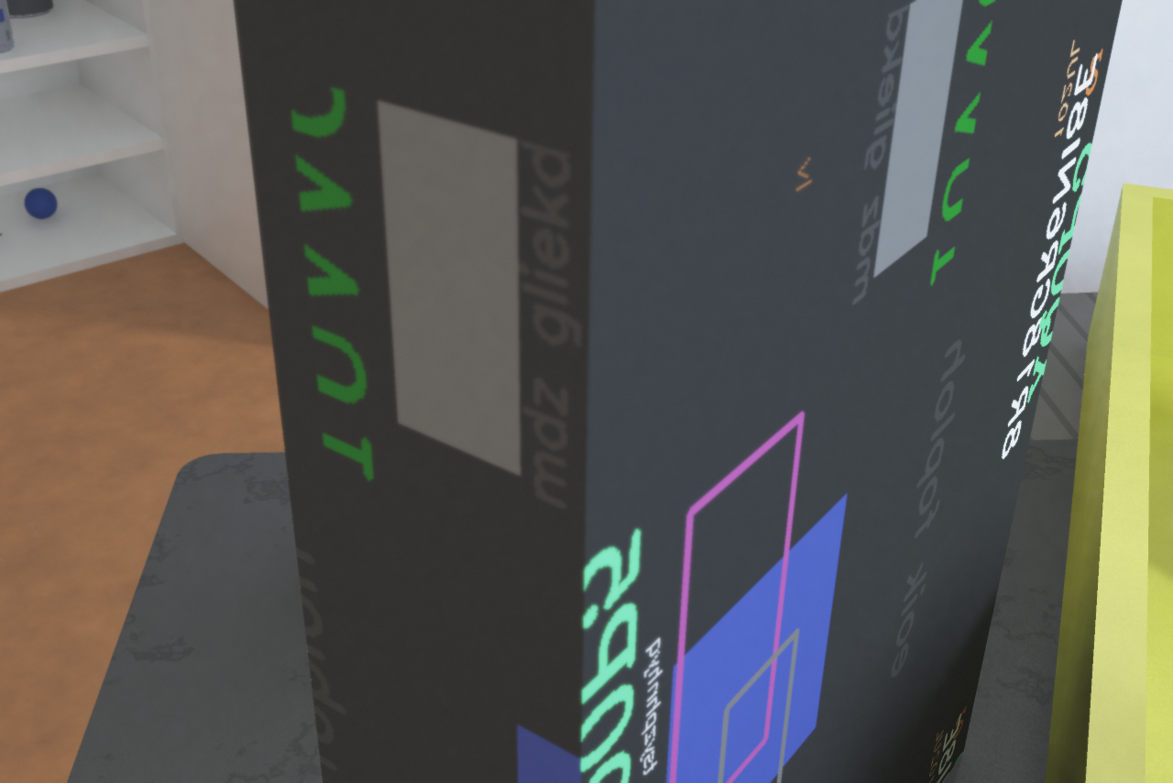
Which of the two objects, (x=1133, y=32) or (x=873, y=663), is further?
(x=1133, y=32)

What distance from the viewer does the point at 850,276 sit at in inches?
8.50

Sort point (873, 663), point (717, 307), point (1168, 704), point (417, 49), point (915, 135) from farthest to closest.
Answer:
point (1168, 704)
point (873, 663)
point (915, 135)
point (717, 307)
point (417, 49)

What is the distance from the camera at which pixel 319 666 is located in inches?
8.74

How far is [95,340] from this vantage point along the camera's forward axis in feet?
6.169

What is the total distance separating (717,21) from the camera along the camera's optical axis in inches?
6.23

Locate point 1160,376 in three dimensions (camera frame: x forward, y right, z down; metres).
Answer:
(0.592, 0.245, -0.006)

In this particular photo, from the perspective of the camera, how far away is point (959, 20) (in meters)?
0.220

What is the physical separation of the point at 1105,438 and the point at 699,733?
0.794 ft

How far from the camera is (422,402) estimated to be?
0.179 m

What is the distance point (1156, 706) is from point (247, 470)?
1.068 ft

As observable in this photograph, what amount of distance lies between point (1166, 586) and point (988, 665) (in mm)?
78

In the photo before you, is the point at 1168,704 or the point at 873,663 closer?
the point at 873,663

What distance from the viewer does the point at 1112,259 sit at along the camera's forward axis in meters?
0.554

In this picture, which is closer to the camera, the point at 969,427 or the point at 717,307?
the point at 717,307

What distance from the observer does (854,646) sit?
0.919ft

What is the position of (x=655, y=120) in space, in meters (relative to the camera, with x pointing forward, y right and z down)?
(0.154, 0.008, -0.030)

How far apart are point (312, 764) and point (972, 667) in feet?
0.616

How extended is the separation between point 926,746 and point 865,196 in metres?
0.201

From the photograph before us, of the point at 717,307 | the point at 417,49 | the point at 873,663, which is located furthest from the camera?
the point at 873,663

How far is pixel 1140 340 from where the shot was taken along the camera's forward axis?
467 mm

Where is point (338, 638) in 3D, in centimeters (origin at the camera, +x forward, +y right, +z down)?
(21.5, -3.9, 3.8)
